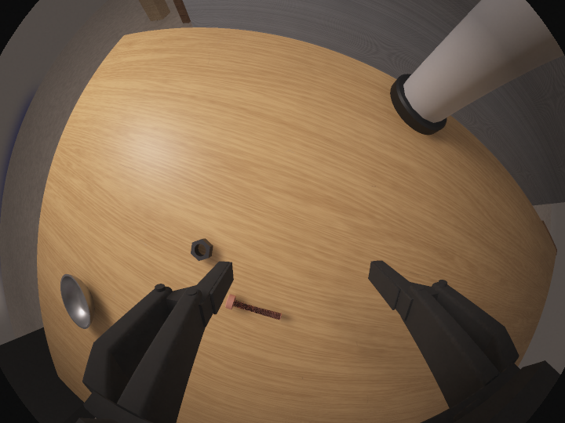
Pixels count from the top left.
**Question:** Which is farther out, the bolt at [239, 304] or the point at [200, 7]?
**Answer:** the point at [200, 7]

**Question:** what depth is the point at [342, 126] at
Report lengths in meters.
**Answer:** ~0.20 meters

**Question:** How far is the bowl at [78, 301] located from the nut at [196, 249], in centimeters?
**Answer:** ~25 centimeters

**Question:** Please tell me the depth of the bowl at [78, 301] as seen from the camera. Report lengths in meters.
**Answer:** ~0.17 meters

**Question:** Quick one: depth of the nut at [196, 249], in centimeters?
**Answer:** ~18 centimeters

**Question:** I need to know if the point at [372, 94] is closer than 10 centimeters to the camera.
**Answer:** no

